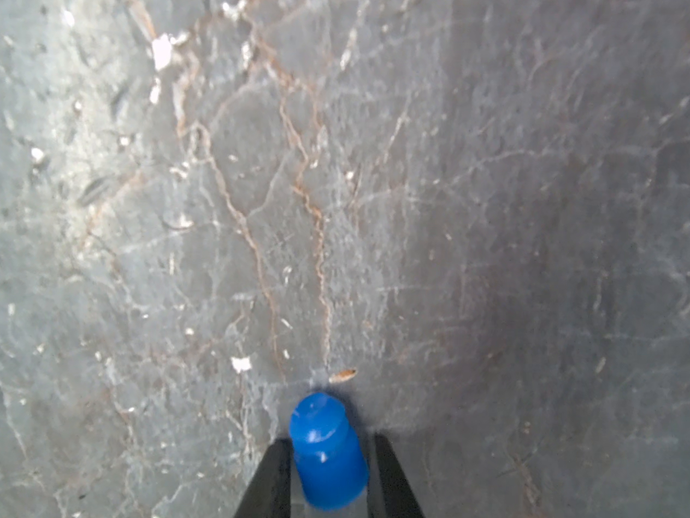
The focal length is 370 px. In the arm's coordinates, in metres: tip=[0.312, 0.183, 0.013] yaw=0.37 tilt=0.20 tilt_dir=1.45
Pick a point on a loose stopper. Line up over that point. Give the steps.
Loose stopper: at (328, 464)
Where the gripper would land: (324, 471)
Error right in the picture ≈ 0.000 m
Error up in the picture ≈ 0.008 m
Picture right, in the arm's axes = (cos(yaw), sin(yaw)) = (cos(0.37), sin(0.37)) = (0.932, 0.362)
Picture up, in the arm's axes = (-sin(yaw), cos(yaw)) = (-0.362, 0.932)
Move = error right × picture right + error up × picture up = 0.000 × (0.932, 0.362) + 0.008 × (-0.362, 0.932) = (-0.003, 0.007) m
Goal = tip + move = (0.312, 0.183) + (-0.003, 0.007) = (0.309, 0.190) m
Length of the move = √((-0.003)² + 0.007²) = 0.008 m
Already lined up (within 0.02 m)? 0.008 < 0.02, so yes
